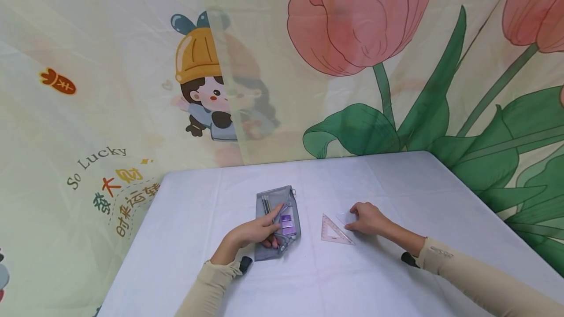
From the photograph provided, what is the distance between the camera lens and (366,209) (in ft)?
1.718

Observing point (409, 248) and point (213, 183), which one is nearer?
point (409, 248)

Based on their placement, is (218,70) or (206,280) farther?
(218,70)

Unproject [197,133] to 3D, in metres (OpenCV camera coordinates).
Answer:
(-0.269, -0.089, 0.650)

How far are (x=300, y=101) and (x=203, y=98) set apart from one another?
0.264 m

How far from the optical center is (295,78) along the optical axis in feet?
1.684

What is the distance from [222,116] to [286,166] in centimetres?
30.8

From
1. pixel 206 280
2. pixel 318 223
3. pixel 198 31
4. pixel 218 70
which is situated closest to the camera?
pixel 206 280

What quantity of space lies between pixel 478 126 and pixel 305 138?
0.515 m

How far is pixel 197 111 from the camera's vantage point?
59.3cm

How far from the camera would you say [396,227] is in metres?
0.456

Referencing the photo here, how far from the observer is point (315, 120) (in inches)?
24.40

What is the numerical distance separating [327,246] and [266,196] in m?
0.236

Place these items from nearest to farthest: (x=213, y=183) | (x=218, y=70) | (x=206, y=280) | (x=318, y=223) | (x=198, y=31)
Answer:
(x=206, y=280), (x=198, y=31), (x=218, y=70), (x=318, y=223), (x=213, y=183)

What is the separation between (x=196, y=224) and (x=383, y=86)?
0.659m

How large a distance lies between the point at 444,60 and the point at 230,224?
738 mm

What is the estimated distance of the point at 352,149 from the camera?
0.740 meters

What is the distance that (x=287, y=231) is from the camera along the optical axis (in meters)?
0.544

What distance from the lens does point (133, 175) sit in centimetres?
66.3

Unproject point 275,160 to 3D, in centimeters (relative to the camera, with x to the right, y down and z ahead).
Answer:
(-3.0, 0.8, 76.4)

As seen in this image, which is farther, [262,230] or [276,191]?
[276,191]

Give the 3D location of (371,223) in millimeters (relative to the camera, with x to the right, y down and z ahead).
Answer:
(203, 168, 478)

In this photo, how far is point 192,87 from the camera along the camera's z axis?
544 millimetres
